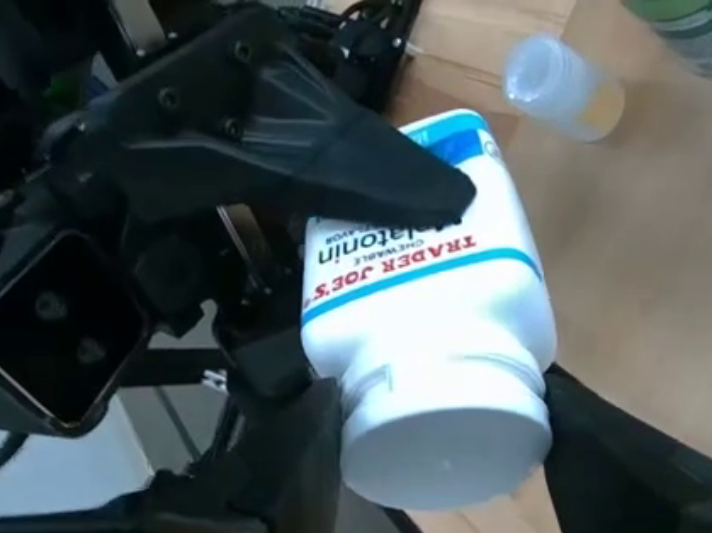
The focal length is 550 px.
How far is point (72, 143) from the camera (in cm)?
12.1
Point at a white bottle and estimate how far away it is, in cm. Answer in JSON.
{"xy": [427, 319], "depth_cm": 9.8}
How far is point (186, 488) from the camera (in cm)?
6.3
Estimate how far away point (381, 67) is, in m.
0.573
